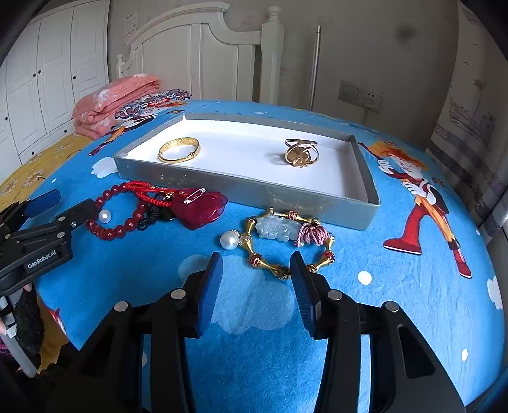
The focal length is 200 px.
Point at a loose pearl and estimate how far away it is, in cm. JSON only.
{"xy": [229, 240], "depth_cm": 14.1}
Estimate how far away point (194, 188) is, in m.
0.166
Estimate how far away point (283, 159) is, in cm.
24.6
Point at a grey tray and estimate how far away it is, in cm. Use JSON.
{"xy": [222, 183], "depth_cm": 16.9}
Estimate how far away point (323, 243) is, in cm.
14.5
